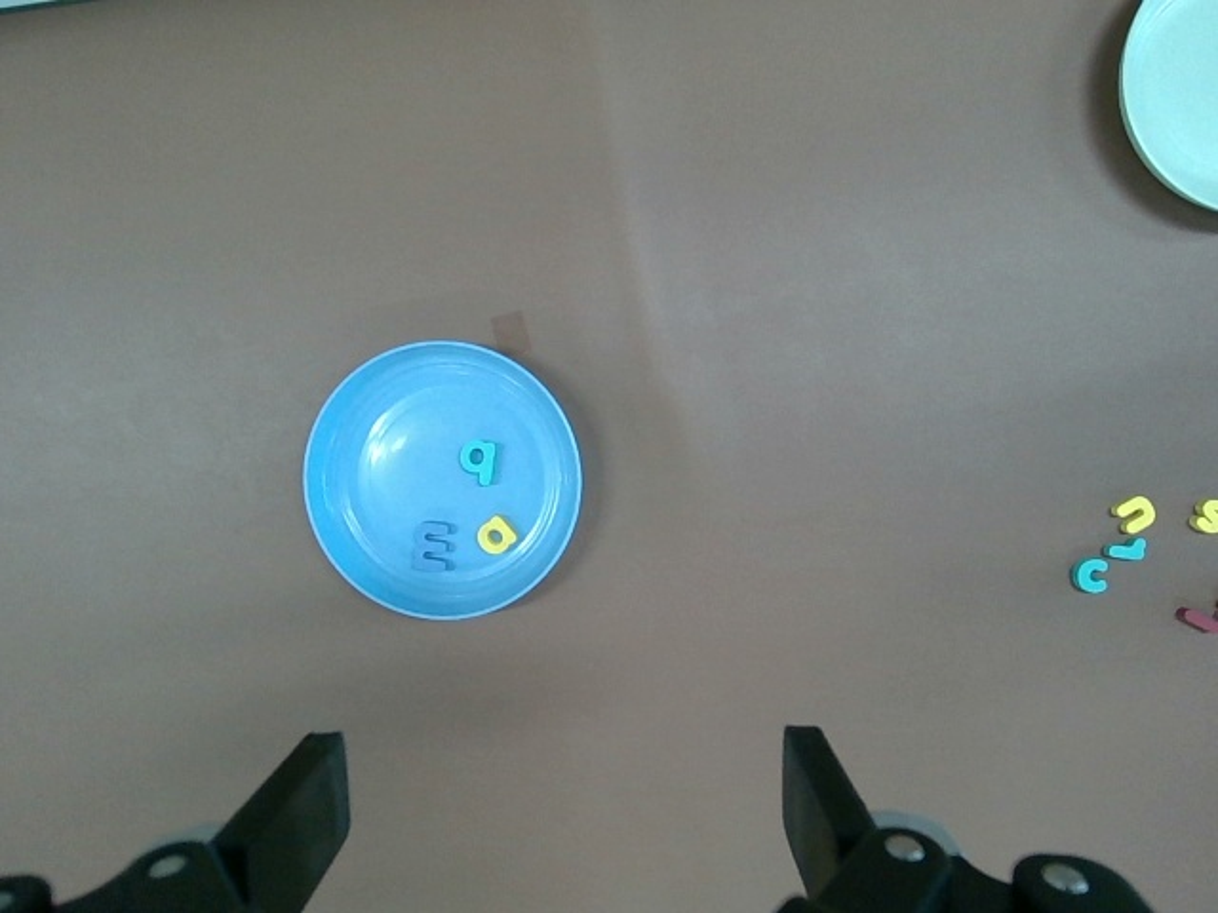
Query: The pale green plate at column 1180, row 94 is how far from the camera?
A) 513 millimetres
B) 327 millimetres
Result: A
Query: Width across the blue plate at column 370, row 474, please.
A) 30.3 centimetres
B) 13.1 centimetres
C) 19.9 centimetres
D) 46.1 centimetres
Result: C
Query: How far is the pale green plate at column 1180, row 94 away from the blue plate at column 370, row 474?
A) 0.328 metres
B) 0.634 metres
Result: B
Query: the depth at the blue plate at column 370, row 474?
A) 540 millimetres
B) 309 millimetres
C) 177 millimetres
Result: A
